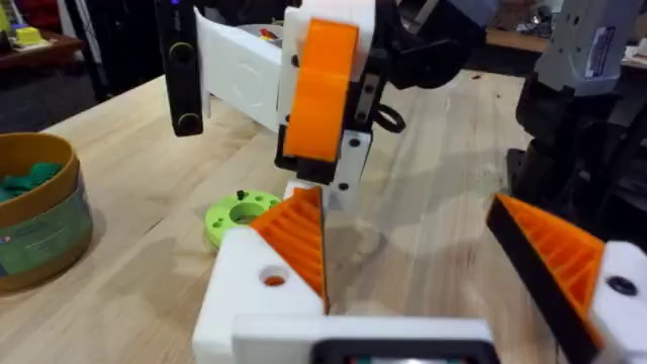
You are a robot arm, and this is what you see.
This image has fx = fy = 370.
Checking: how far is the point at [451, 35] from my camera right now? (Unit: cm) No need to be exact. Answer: 32cm
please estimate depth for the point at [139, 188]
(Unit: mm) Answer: 468mm
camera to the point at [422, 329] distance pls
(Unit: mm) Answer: 102mm
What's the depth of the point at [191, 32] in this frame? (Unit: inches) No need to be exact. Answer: 11in
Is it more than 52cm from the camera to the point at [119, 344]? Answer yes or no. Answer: No
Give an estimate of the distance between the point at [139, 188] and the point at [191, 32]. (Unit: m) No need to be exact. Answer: 0.26m
